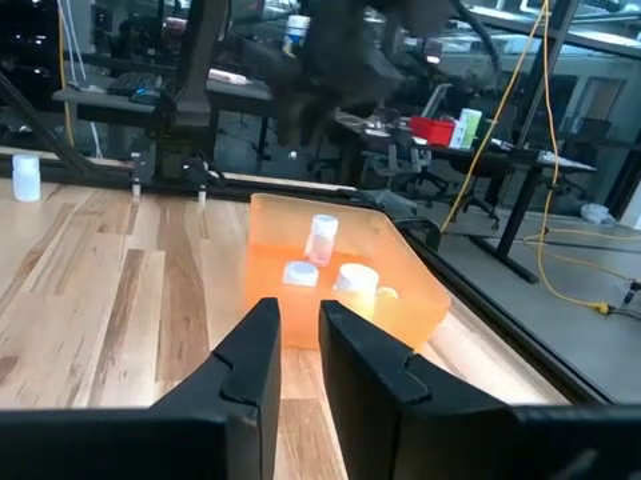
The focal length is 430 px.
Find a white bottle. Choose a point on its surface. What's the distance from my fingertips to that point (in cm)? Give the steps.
Where the fingertips would meet: at (305, 314), depth ≈ 10.9 cm
White bottle: at (26, 160), depth ≈ 58.6 cm
Ahead = object depth - fingertip depth = 58.6 - 10.9 = 47.7 cm
Right of the fingertips ≈ -33.4 cm
Down from the fingertips ≈ -12.8 cm
Distance = sqrt(ahead^2 + right^2 + down^2) = sqrt(47.7^2 + (-33.4)^2 + (-12.8)^2) = 59.6 cm
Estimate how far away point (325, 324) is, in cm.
9.4
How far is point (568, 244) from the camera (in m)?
3.665
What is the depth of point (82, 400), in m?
0.298
